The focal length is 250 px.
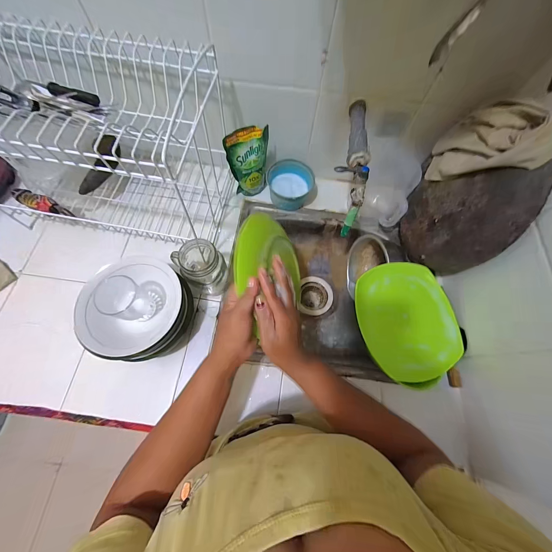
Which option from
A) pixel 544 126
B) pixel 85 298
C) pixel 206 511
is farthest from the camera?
pixel 85 298

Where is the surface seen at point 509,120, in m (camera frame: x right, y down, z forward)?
(0.355, -0.236, 0.382)

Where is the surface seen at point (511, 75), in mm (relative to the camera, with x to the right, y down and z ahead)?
(409, -348, 436)

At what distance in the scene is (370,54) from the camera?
1.491 feet

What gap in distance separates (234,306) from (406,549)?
266mm

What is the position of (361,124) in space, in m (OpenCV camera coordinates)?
(0.160, -0.281, 0.468)

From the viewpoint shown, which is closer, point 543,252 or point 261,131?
point 543,252

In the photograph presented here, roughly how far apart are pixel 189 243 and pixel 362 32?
0.484m

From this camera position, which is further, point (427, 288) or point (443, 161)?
point (427, 288)

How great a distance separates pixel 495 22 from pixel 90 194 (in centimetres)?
84.3

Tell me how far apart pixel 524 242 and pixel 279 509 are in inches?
19.99

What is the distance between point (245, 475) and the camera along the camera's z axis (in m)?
0.216

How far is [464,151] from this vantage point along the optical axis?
0.441m

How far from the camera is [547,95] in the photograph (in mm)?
384

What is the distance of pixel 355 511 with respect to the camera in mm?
185

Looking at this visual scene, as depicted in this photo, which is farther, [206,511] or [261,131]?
[261,131]

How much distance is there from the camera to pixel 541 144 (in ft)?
1.096

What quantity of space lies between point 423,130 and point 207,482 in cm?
75.5

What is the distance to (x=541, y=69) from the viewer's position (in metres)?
0.394

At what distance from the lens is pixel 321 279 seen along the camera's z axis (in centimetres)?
68.2

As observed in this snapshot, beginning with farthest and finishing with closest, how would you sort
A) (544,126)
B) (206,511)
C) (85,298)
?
1. (85,298)
2. (544,126)
3. (206,511)

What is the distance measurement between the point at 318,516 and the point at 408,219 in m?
0.553

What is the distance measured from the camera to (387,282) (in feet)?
1.663
